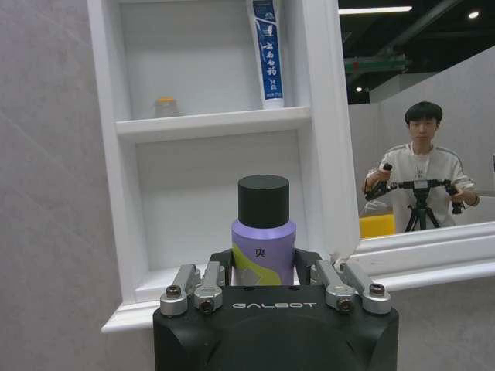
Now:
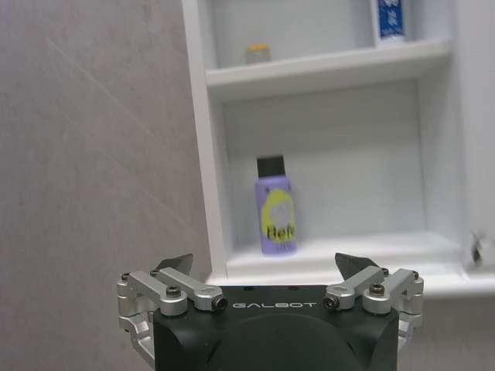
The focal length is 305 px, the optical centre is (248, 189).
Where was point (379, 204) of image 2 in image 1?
hidden
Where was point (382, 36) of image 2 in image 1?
[267, 99]
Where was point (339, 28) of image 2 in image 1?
[235, 85]
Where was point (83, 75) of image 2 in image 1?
out of view
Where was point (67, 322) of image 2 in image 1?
out of view
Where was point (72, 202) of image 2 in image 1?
out of view
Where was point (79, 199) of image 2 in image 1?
out of view
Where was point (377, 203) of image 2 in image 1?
hidden
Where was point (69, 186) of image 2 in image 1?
out of view
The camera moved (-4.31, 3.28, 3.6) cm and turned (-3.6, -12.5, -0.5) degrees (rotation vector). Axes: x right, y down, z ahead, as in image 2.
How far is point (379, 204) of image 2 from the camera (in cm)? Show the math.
Match in image 1: hidden, so can't triangulate
Estimated depth ≈ 44.2 cm
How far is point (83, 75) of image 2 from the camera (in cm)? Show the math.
Match in image 1: out of view, so can't triangulate
Estimated depth ≈ 48.6 cm
